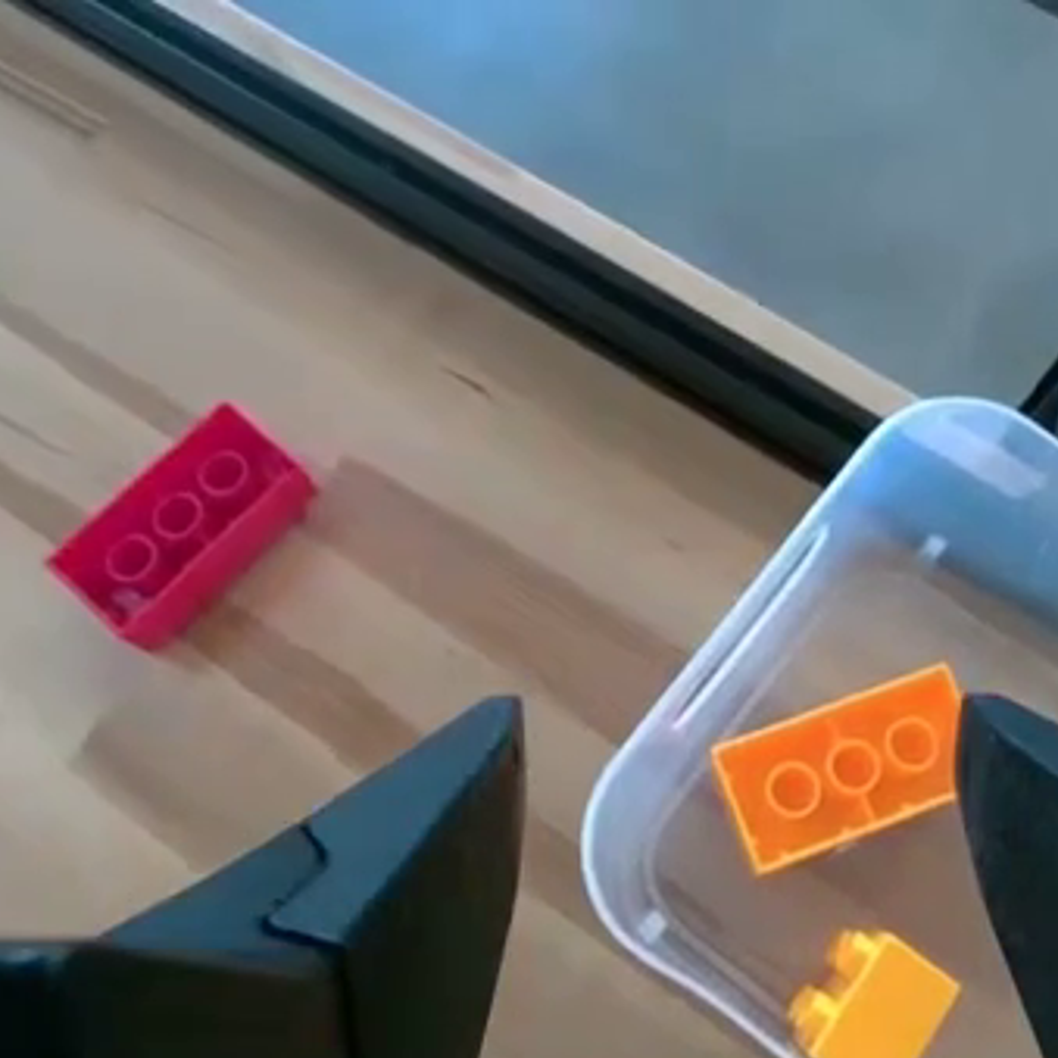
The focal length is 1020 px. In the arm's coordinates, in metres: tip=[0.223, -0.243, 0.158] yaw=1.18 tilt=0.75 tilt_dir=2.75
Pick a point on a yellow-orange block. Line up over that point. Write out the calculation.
Yellow-orange block: pixel (869, 1015)
Where the gripper would land: (693, 883)
Gap right in the image ≈ 0.037 m
Gap up in the image ≈ -0.031 m
Image right, in the arm's axes = (cos(yaw), sin(yaw)) = (cos(1.18), sin(1.18)) = (0.381, 0.925)
Image up, in the arm's axes = (-sin(yaw), cos(yaw)) = (-0.925, 0.381)
Move = gap right × image right + gap up × image up = 0.037 × (0.381, 0.925) + (-0.031) × (-0.925, 0.381) = (0.043, 0.022) m
Goal = tip + move = (0.223, -0.243) + (0.043, 0.022) = (0.266, -0.221) m
Length of the move = √(0.043² + 0.022²) = 0.048 m
Already lined up (within 0.02 m)? 0.048 ≥ 0.02, so no
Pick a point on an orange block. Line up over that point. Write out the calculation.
Orange block: pixel (834, 775)
Where the gripper would land: (693, 883)
Gap right in the image ≈ 0.034 m
Gap up in the image ≈ 0.024 m
Image right, in the arm's axes = (cos(yaw), sin(yaw)) = (cos(1.18), sin(1.18)) = (0.381, 0.925)
Image up, in the arm's axes = (-sin(yaw), cos(yaw)) = (-0.925, 0.381)
Move = gap right × image right + gap up × image up = 0.034 × (0.381, 0.925) + 0.024 × (-0.925, 0.381) = (-0.009, 0.041) m
Goal = tip + move = (0.223, -0.243) + (-0.009, 0.041) = (0.214, -0.202) m
Length of the move = √((-0.009)² + 0.041²) = 0.042 m
Already lined up (within 0.02 m)? 0.042 ≥ 0.02, so no
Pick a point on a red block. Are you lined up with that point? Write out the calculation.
Red block: pixel (210, 504)
Where the gripper would land: (693, 883)
Gap right in the image ≈ -0.134 m
Gap up in the image ≈ 0.097 m
Image right, in the arm's axes = (cos(yaw), sin(yaw)) = (cos(1.18), sin(1.18)) = (0.381, 0.925)
Image up, in the arm's axes = (-sin(yaw), cos(yaw)) = (-0.925, 0.381)
Move = gap right × image right + gap up × image up = -0.134 × (0.381, 0.925) + 0.097 × (-0.925, 0.381) = (-0.141, -0.087) m
Goal = tip + move = (0.223, -0.243) + (-0.141, -0.087) = (0.082, -0.330) m
Length of the move = √((-0.141)² + (-0.087)²) = 0.166 m
Lined up (within 0.02 m)? 0.166 ≥ 0.02, so no
